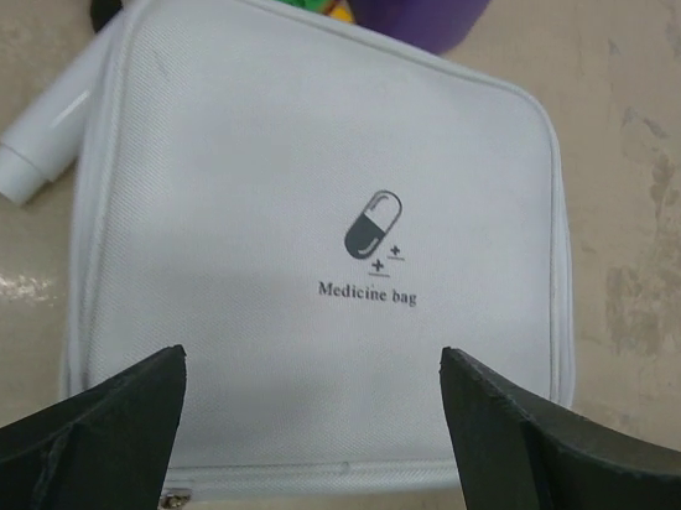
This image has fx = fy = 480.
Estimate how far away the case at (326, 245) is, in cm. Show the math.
Physical span ≈ 22.3 cm
Opposite edges: (311, 491), (340, 23)
Span in the image = √((340 - 311)² + (491 - 23)²) = 469 px
Distance = focal length × physical span / span in the image = 480 × 22.3 / 469 = 22.8 cm
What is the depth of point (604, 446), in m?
0.076
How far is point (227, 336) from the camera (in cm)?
20.6
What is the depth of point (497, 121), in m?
0.279
